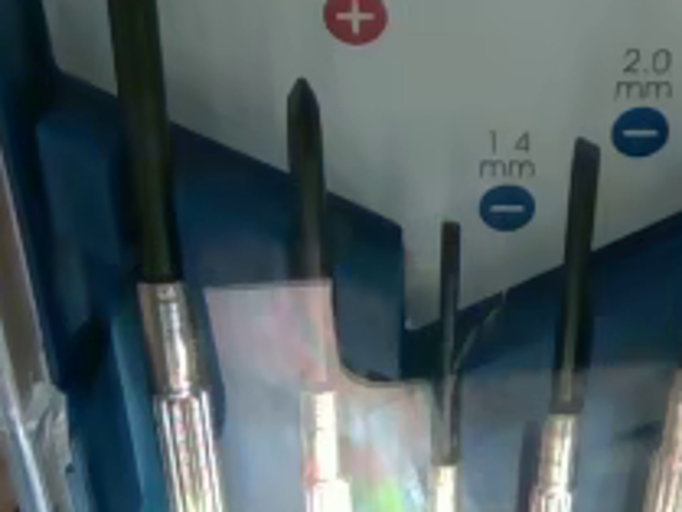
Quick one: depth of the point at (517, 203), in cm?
about 6.5 cm
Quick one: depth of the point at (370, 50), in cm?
about 6.2 cm
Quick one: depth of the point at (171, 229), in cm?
about 6.7 cm
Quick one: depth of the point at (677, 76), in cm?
about 6.0 cm
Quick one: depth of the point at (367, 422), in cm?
about 7.3 cm
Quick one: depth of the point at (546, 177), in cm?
about 6.4 cm
